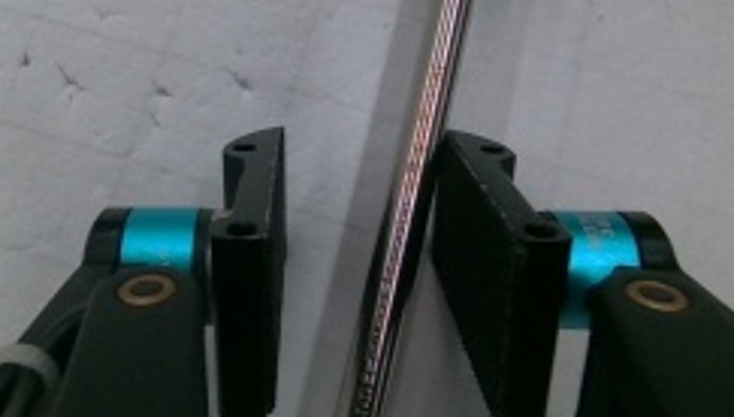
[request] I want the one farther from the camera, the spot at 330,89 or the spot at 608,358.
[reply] spot at 330,89
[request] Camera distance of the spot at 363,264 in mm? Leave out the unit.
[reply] 110
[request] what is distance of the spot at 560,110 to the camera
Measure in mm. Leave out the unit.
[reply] 120
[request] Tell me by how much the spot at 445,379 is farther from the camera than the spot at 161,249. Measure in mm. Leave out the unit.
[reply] 34
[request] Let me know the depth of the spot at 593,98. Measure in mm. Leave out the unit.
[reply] 121
